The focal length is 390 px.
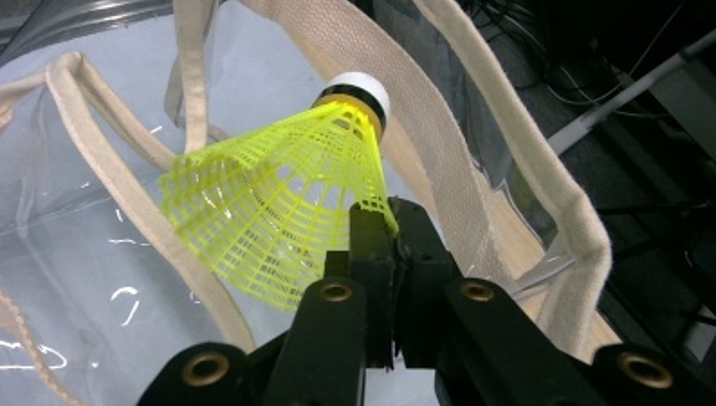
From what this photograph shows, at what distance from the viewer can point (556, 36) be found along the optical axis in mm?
1520

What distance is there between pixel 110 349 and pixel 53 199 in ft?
0.337

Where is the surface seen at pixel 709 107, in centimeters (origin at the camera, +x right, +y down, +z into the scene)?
(102.8, -27.9, 116.1)

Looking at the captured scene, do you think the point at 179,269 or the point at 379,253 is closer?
the point at 379,253

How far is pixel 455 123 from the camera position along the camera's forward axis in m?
0.153

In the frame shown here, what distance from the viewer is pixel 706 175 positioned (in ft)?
5.164

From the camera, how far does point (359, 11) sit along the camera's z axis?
0.552 feet

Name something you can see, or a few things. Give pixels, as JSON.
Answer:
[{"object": "shuttlecock", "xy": [285, 208]}]

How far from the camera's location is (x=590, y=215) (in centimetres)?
9.4

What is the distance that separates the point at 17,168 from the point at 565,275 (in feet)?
0.673

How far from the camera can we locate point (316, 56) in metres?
0.363

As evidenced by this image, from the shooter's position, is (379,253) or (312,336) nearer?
(312,336)

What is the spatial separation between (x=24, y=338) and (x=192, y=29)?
128 mm

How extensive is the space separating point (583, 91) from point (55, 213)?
1.738m

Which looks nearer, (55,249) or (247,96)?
(55,249)

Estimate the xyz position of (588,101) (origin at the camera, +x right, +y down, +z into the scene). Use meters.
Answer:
(0.880, -0.385, 1.507)

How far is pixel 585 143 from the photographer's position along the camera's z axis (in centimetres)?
143.4

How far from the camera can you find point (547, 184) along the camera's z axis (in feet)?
0.339
